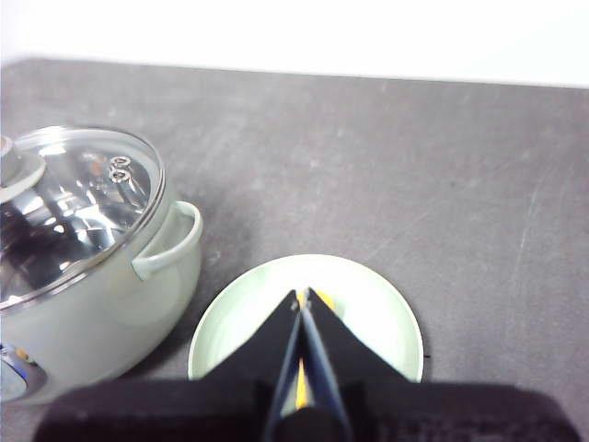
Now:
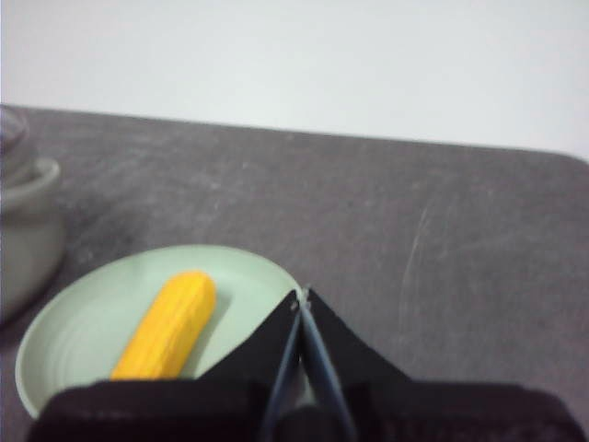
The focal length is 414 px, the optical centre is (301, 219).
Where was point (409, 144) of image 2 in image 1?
[519, 88]
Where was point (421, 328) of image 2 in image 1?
[526, 346]
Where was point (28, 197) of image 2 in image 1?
[183, 254]
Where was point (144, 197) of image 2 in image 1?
[251, 181]
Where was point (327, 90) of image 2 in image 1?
[426, 31]
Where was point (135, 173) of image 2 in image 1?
[239, 149]
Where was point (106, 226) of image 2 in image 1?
[225, 217]
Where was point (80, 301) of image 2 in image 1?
[223, 311]
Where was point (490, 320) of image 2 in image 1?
out of view
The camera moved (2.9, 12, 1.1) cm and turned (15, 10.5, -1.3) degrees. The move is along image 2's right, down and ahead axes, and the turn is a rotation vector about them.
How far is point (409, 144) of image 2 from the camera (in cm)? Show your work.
Match in image 1: (519, 88)
Lens distortion: small
Corrected for the turn = (519, 88) rotated by (-15, -10.5, 1.3) degrees = (424, 209)
Parallax in y = 209 - 144 = 65 px
Pixels from centre = 209 - 219 = -10 px
Depth = (focal length × move down - pixels from centre × move ahead) / parallax = (414 × 12 - (-10) × 1.1) / 65 = (4968 - (-11)) / 65 = 4979 / 65 = 76.6 cm
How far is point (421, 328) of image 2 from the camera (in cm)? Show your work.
Match in image 1: (526, 346)
Lens distortion: small
Corrected for the turn = (526, 346) rotated by (-15, -10.5, 1.3) degrees = (452, 466)
Parallax in y = 466 - 328 = 138 px
Pixels from centre = 466 - 219 = 247 px
Depth = (focal length × move down - pixels from centre × move ahead) / parallax = (414 × 12 - 247 × 1.1) / 138 = (4968 - 271.7) / 138 = 4696.3 / 138 = 34.0 cm
